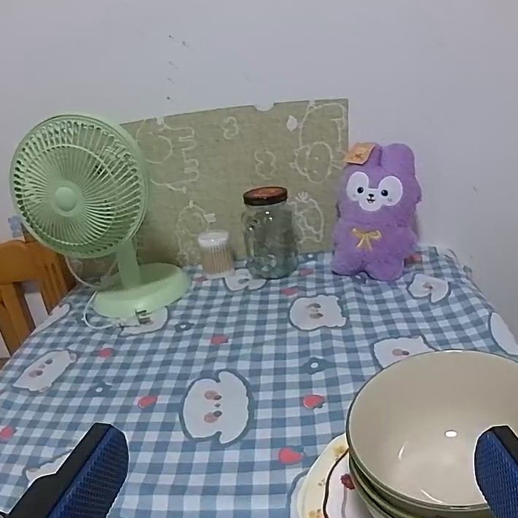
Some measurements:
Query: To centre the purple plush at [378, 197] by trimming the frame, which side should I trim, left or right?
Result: left
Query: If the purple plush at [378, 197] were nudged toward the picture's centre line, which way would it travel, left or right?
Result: left
